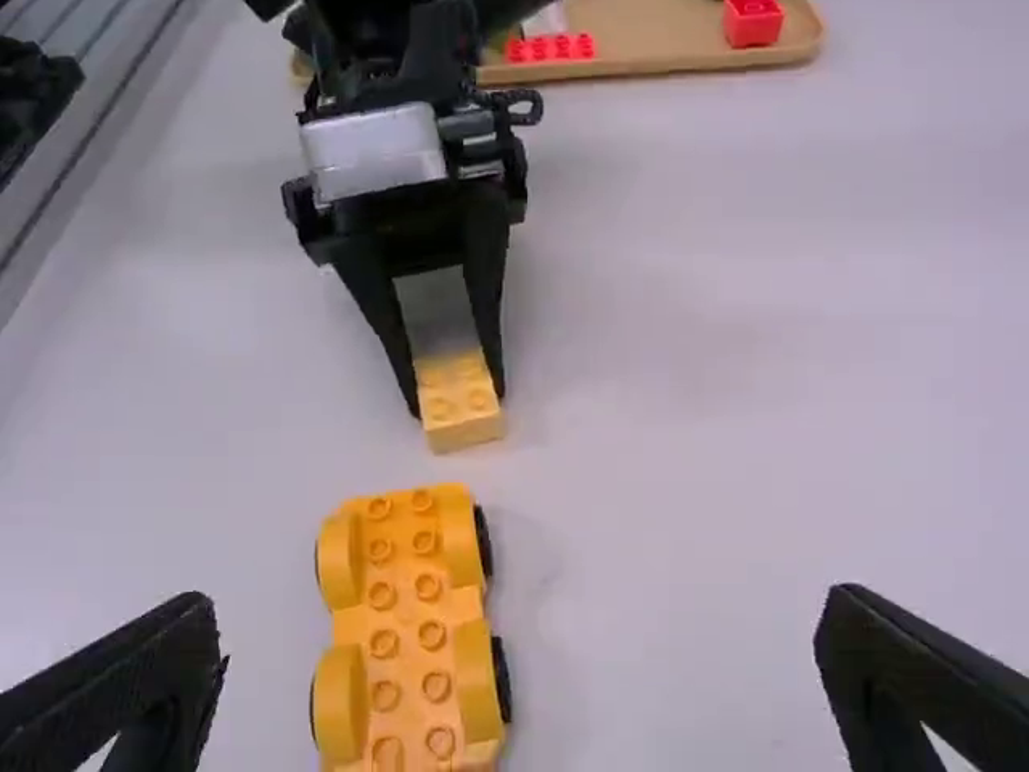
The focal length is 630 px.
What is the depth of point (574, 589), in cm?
23.3
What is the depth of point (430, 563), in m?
0.220
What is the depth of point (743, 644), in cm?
21.7
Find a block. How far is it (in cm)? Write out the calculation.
Position in the image: (462, 414)
Endpoints: (452, 356), (467, 445)
Size in pixels = sqrt((467 - 452)^2 + (445 - 356)^2) = 90 px
True size ≈ 3.9 cm
Depth = focal length * true size / size in pixels = 630 * 3.9 / 90 = 27.3 cm
